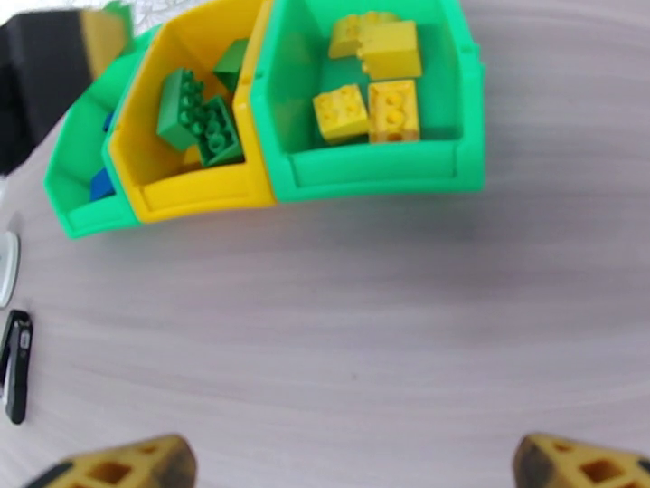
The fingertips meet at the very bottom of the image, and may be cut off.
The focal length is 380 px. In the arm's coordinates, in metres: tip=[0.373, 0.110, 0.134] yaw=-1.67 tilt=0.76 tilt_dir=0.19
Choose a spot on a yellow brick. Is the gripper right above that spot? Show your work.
Yellow brick: at (388, 52)
Going straight down, the gripper lands at: (420, 410)
Gap right in the image ≈ -0.002 m
Gap up in the image ≈ 0.223 m
Image right, in the arm's axes = (cos(yaw), sin(yaw)) = (cos(-1.67), sin(-1.67)) = (-0.099, -0.995)
Image up, in the arm's axes = (-sin(yaw), cos(yaw)) = (0.995, -0.099)
Move = gap right · image right + gap up · image up = -0.002 · (-0.099, -0.995) + 0.223 · (0.995, -0.099) = (0.222, -0.020) m
New position = tip + move = (0.373, 0.110) + (0.222, -0.020) = (0.595, 0.090) m
Length of the move = √(0.222² + (-0.020)²) = 0.223 m
Lined up (within 0.02 m)? 0.223 ≥ 0.02, so no
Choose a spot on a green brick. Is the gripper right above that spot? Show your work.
Green brick: at (227, 71)
Going straight down, the gripper lands at: (420, 410)
Gap right in the image ≈ -0.130 m
Gap up in the image ≈ 0.244 m
Image right, in the arm's axes = (cos(yaw), sin(yaw)) = (cos(-1.67), sin(-1.67)) = (-0.099, -0.995)
Image up, in the arm's axes = (-sin(yaw), cos(yaw)) = (0.995, -0.099)
Move = gap right · image right + gap up · image up = -0.130 · (-0.099, -0.995) + 0.244 · (0.995, -0.099) = (0.256, 0.105) m
New position = tip + move = (0.373, 0.110) + (0.256, 0.105) = (0.629, 0.215) m
Length of the move = √(0.256² + 0.105²) = 0.277 m
Lined up (within 0.02 m)? 0.277 ≥ 0.02, so no
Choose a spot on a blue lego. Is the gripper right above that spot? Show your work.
Blue lego: at (101, 187)
Going straight down, the gripper lands at: (420, 410)
Gap right in the image ≈ -0.262 m
Gap up in the image ≈ 0.169 m
Image right, in the arm's axes = (cos(yaw), sin(yaw)) = (cos(-1.67), sin(-1.67)) = (-0.099, -0.995)
Image up, in the arm's axes = (-sin(yaw), cos(yaw)) = (0.995, -0.099)
Move = gap right · image right + gap up · image up = -0.262 · (-0.099, -0.995) + 0.169 · (0.995, -0.099) = (0.194, 0.244) m
New position = tip + move = (0.373, 0.110) + (0.194, 0.244) = (0.567, 0.354) m
Length of the move = √(0.194² + 0.244²) = 0.312 m
Lined up (within 0.02 m)? 0.312 ≥ 0.02, so no
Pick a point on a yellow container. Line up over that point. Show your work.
Yellow container: at (166, 185)
Going straight down, the gripper lands at: (420, 410)
Gap right in the image ≈ -0.156 m
Gap up in the image ≈ 0.140 m
Image right, in the arm's axes = (cos(yaw), sin(yaw)) = (cos(-1.67), sin(-1.67)) = (-0.099, -0.995)
Image up, in the arm's axes = (-sin(yaw), cos(yaw)) = (0.995, -0.099)
Move = gap right · image right + gap up · image up = -0.156 · (-0.099, -0.995) + 0.140 · (0.995, -0.099) = (0.155, 0.141) m
New position = tip + move = (0.373, 0.110) + (0.155, 0.141) = (0.528, 0.251) m
Length of the move = √(0.155² + 0.141²) = 0.210 m
Lined up before the move (within 0.02 m)? 0.210 ≥ 0.02, so no
